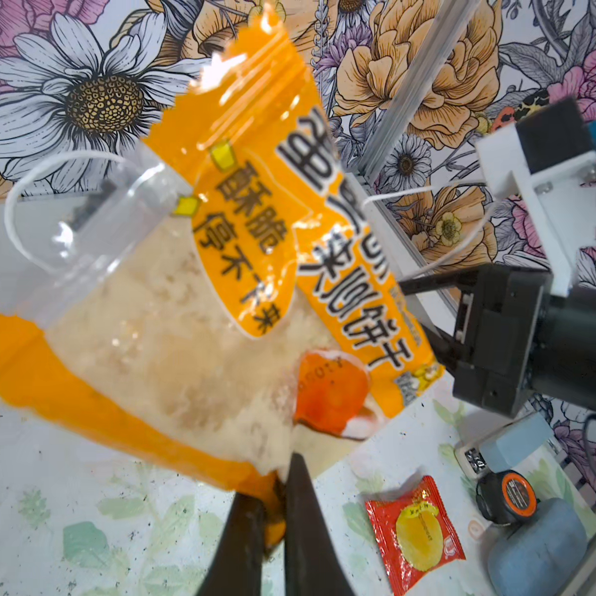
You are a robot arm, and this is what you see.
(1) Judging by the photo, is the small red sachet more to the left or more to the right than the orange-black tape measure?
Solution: left
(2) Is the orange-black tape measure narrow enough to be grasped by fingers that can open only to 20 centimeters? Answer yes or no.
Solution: yes
